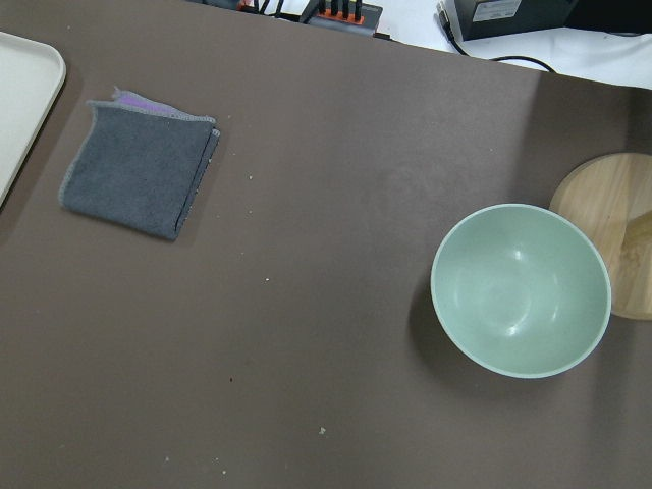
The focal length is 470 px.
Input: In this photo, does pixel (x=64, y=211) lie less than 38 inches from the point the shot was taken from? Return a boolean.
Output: True
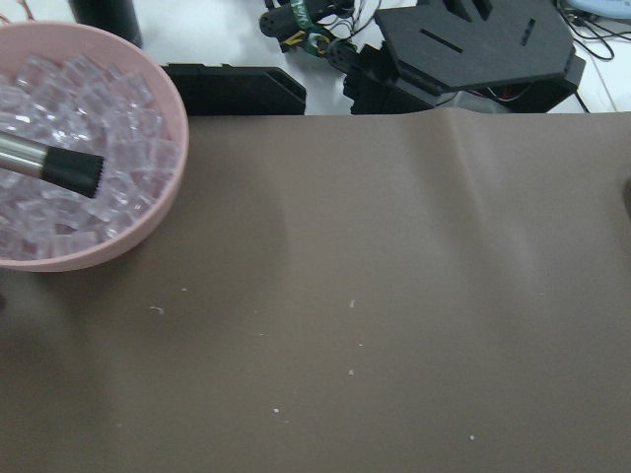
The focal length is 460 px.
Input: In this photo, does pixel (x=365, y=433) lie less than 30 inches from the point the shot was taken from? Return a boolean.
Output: True
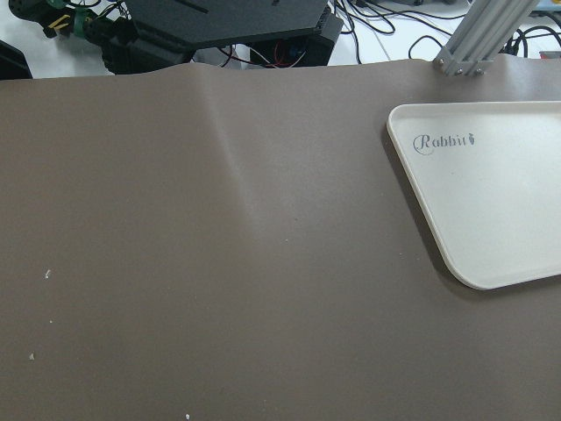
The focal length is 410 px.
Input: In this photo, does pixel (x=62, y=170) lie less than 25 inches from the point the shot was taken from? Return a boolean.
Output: True
